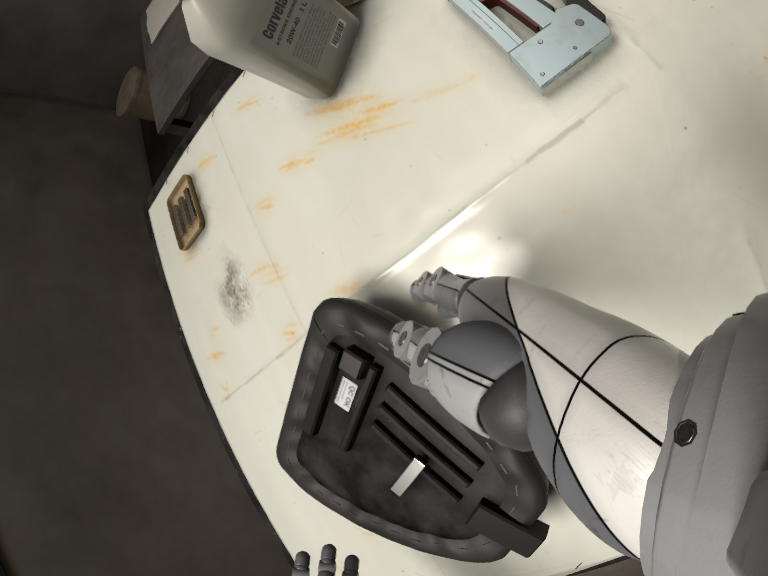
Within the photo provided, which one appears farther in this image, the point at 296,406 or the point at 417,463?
the point at 296,406

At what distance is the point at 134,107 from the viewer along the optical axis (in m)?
1.58

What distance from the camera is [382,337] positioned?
0.30 m

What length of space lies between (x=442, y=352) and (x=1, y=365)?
5.912 ft

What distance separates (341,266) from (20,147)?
7.749ft

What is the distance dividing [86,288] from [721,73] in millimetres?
2153

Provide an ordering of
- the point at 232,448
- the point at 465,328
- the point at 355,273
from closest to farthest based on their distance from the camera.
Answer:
the point at 465,328 → the point at 355,273 → the point at 232,448

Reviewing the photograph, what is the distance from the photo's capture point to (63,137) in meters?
1.62

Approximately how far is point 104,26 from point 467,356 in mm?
2710

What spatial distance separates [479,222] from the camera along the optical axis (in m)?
0.33

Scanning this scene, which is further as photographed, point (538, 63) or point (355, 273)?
point (355, 273)

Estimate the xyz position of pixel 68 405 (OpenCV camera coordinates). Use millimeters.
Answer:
(-1311, 488, 1133)

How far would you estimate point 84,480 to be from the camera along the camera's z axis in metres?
1.03

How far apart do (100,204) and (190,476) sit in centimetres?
155.1

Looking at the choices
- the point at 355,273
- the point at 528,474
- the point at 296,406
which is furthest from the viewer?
the point at 355,273

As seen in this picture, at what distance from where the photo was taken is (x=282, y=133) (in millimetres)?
439

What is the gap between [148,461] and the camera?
130.2 cm

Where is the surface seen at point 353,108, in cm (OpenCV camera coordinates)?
(-3.4, -19.7, 38.4)

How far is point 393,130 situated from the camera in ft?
1.19

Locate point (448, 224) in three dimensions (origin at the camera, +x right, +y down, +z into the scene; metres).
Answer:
(0.059, -0.058, 0.338)

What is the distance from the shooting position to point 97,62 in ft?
5.36

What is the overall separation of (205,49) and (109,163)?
2.30 m

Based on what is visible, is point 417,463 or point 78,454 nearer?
point 417,463
